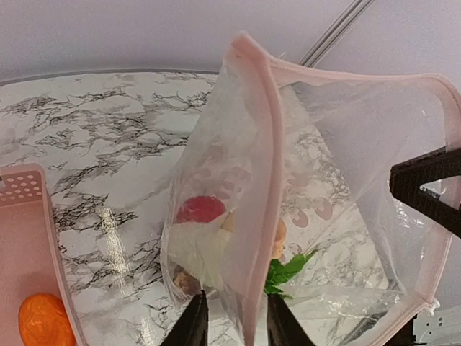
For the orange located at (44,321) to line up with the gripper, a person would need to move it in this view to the right.
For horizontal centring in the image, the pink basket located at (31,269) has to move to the right.
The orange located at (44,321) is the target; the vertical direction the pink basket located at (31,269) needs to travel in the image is down.
